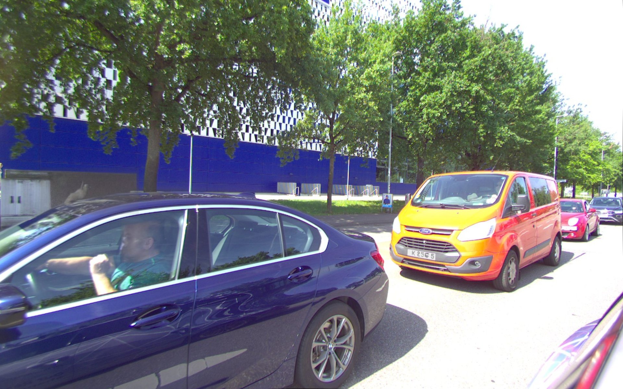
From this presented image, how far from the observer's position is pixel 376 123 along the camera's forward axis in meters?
18.6

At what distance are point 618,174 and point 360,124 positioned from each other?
80.6m

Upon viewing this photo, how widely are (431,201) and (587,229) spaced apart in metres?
8.68

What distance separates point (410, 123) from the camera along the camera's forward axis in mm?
24466

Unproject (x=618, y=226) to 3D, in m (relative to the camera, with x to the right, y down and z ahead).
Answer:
(15.76, 1.72, 16.31)

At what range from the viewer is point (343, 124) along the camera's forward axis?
1833cm

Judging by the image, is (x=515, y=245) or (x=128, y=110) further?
(x=128, y=110)

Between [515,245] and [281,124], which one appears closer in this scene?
[515,245]

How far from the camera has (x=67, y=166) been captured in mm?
22106

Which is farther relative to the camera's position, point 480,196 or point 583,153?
point 583,153

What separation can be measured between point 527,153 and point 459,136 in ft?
41.2

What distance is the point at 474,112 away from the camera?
22.5m

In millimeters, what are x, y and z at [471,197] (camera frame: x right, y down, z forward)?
(2875, 122, 5635)

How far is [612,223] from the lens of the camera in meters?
18.2

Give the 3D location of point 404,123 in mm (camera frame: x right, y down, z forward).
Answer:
(7294, -4826, 24152)

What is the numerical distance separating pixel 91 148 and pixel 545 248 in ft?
86.5

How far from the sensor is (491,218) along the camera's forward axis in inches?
192

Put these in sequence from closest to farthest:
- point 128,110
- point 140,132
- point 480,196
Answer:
point 480,196
point 128,110
point 140,132

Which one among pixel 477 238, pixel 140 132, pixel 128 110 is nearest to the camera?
pixel 477 238

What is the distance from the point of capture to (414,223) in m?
5.41

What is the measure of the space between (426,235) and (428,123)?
1861cm

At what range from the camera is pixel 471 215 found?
4965 millimetres

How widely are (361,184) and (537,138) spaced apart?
19.3 metres
